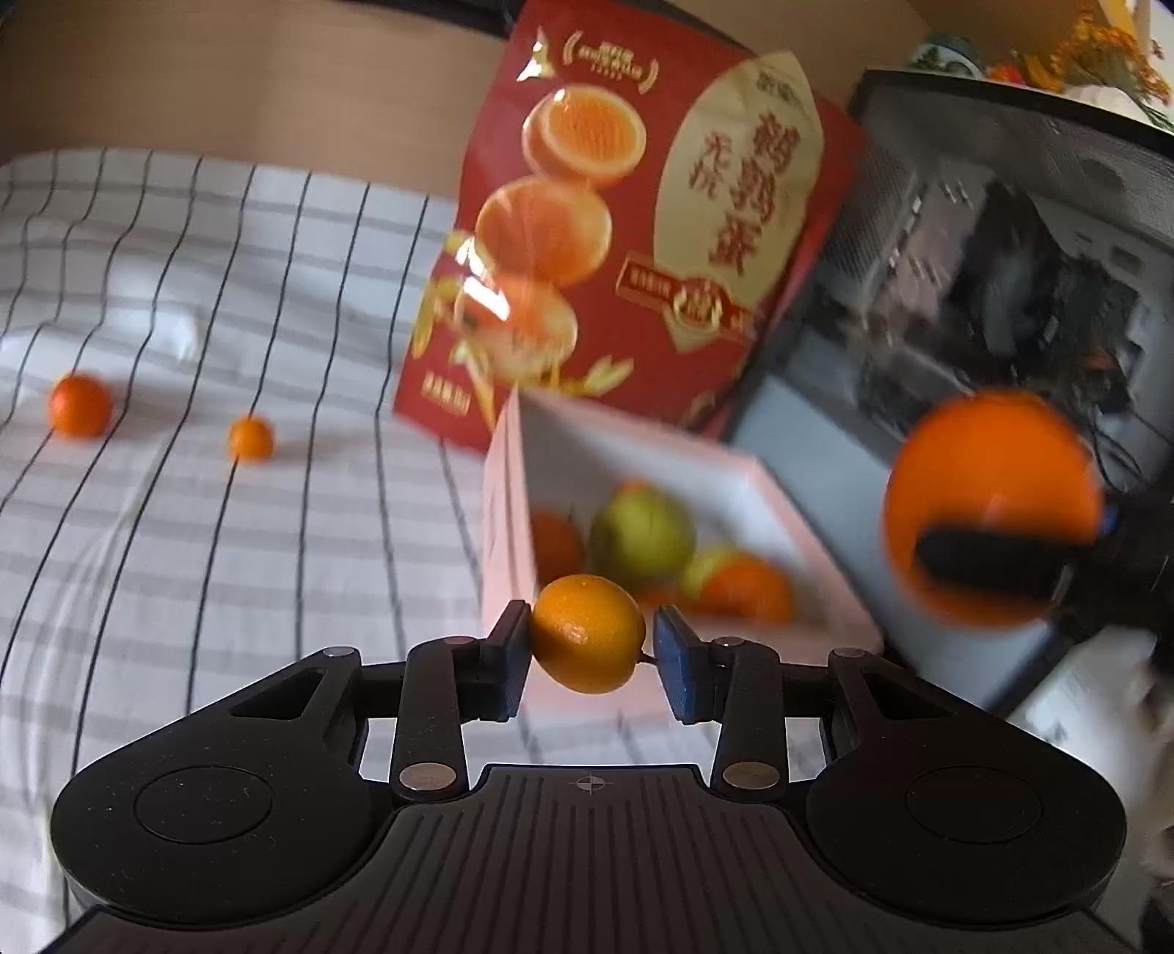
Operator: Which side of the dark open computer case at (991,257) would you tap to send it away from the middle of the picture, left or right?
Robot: left
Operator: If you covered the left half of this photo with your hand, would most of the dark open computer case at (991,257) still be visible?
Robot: yes
